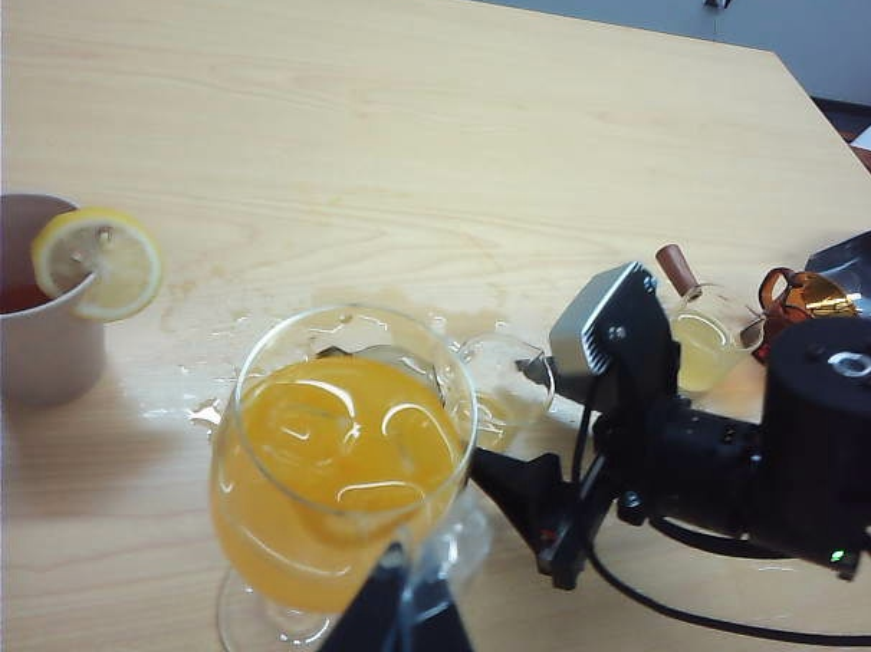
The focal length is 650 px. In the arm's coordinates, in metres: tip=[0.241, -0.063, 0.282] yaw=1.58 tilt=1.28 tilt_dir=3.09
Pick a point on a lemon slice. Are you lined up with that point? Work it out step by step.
Lemon slice: pixel (88, 241)
Where the gripper would land if lowered vertically: below the picture
Error right in the picture ≈ -0.138 m
Error up in the picture ≈ 0.183 m
Picture right, in the arm's axes = (cos(yaw), sin(yaw)) = (cos(1.58), sin(1.58)) = (-0.009, 1.000)
Picture up, in the arm's axes = (-sin(yaw), cos(yaw)) = (-1.000, -0.009)
Move = error right × picture right + error up × picture up = -0.138 × (-0.009, 1.000) + 0.183 × (-1.000, -0.009) = (-0.182, -0.140) m
New position = tip + move = (0.241, -0.063) + (-0.182, -0.140) = (0.059, -0.203) m
Distance to move = √((-0.182)² + (-0.140)²) = 0.230 m
Lined up (within 0.02 m)? 0.230 ≥ 0.02, so no
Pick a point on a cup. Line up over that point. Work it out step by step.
Cup: pixel (52, 349)
Where the gripper would land if lowered vertically: below the picture
Error right in the picture ≈ -0.152 m
Error up in the picture ≈ 0.156 m
Picture right, in the arm's axes = (cos(yaw), sin(yaw)) = (cos(1.58), sin(1.58)) = (-0.009, 1.000)
Picture up, in the arm's axes = (-sin(yaw), cos(yaw)) = (-1.000, -0.009)
Move = error right × picture right + error up × picture up = -0.152 × (-0.009, 1.000) + 0.156 × (-1.000, -0.009) = (-0.155, -0.153) m
New position = tip + move = (0.241, -0.063) + (-0.155, -0.153) = (0.086, -0.216) m
Distance to move = √((-0.155)² + (-0.153)²) = 0.218 m
Lined up to begin with (within 0.02 m)? 0.218 ≥ 0.02, so no
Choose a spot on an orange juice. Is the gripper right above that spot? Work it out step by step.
Orange juice: pixel (355, 444)
Where the gripper would land if lowered vertically: below the picture
Error right in the picture ≈ -0.008 m
Error up in the picture ≈ 0.070 m
Picture right, in the arm's axes = (cos(yaw), sin(yaw)) = (cos(1.58), sin(1.58)) = (-0.009, 1.000)
Picture up, in the arm's axes = (-sin(yaw), cos(yaw)) = (-1.000, -0.009)
Move = error right × picture right + error up × picture up = -0.008 × (-0.009, 1.000) + 0.070 × (-1.000, -0.009) = (-0.070, -0.009) m
New position = tip + move = (0.241, -0.063) + (-0.070, -0.009) = (0.171, -0.072) m
Distance to move = √((-0.070)² + (-0.009)²) = 0.071 m
Lined up (within 0.02 m)? 0.071 ≥ 0.02, so no
